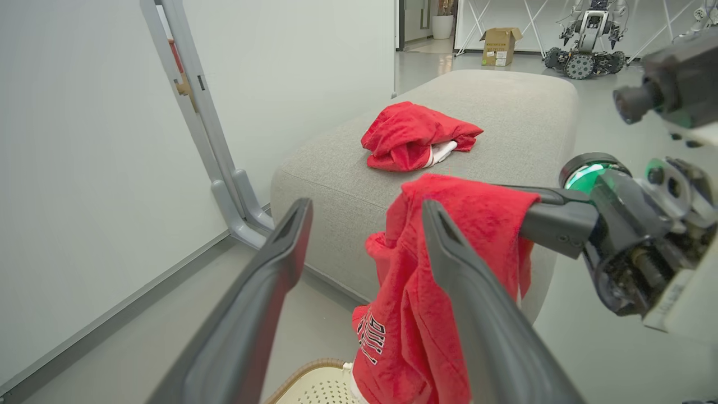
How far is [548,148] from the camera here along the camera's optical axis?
1.769ft

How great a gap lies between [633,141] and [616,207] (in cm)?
172.7

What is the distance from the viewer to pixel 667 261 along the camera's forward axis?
0.103 meters

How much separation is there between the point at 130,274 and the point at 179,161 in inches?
11.26

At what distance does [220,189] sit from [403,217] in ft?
2.315

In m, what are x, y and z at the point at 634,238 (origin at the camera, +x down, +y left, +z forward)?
(0.018, -0.114, 0.110)

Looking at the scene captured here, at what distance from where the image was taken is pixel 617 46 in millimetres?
2500

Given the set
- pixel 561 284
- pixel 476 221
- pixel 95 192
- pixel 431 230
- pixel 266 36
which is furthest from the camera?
pixel 266 36

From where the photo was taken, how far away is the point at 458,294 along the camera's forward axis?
0.076 m

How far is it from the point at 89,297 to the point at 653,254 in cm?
86.1

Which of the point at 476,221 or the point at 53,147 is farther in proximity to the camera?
the point at 53,147

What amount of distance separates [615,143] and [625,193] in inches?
64.67

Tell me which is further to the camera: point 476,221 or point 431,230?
point 476,221

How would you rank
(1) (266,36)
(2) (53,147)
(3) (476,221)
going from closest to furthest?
(3) (476,221) → (2) (53,147) → (1) (266,36)

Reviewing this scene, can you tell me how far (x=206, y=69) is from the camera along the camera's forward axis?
0.647 metres

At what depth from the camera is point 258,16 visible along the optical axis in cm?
71.4

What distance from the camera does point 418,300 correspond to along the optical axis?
157 millimetres

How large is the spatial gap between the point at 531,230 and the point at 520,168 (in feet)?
1.282

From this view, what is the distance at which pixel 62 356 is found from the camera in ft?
1.918

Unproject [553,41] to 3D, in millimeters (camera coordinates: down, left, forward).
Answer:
(-1554, -1982, 2730)

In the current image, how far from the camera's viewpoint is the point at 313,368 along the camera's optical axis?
1.368ft

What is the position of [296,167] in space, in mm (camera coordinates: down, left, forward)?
(-55, 129, 571)

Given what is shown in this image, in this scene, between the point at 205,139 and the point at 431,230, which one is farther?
the point at 205,139
